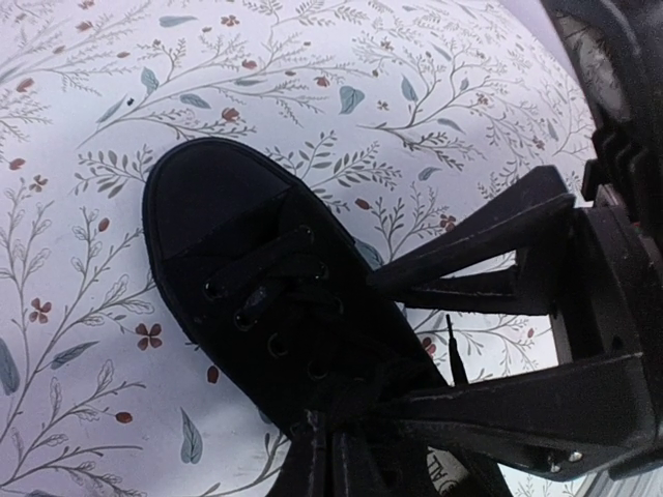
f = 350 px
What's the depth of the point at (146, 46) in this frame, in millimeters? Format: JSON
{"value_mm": 213}

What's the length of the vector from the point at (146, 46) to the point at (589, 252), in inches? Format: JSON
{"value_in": 11.5}

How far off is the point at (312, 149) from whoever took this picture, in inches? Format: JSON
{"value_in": 8.6}

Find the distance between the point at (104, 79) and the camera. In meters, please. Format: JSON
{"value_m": 0.193}

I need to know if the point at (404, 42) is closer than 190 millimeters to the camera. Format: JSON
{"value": false}

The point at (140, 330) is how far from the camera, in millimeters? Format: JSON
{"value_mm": 150}

